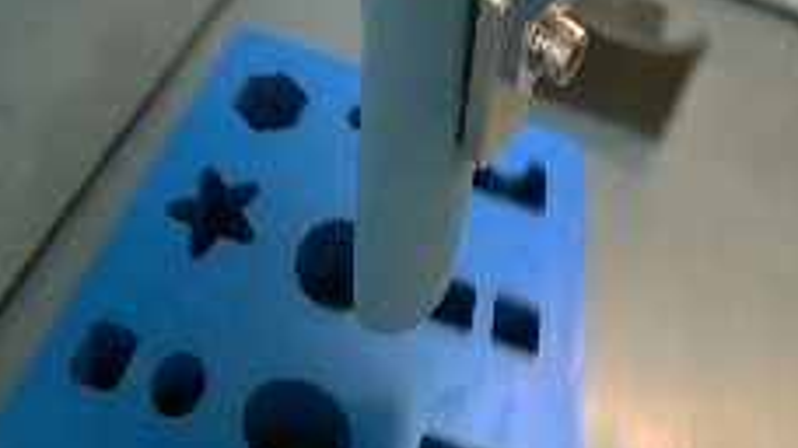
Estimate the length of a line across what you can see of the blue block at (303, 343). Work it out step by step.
Physical span: about 22.4 cm
Edges: (92, 270), (578, 439)
Apparent span = sqrt((578 - 92)^2 + (439 - 270)^2) = 515 px
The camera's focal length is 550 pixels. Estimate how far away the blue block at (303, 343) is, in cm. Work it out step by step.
Distance = focal length * physical span / apparent span = 550 * 22.4 / 515 = 23.9 cm
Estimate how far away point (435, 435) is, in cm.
22.9
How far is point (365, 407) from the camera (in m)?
0.232
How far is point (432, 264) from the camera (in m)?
0.164
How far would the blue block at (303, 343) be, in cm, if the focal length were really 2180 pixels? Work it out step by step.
Distance = focal length * physical span / apparent span = 2180 * 22.4 / 515 = 94.8 cm
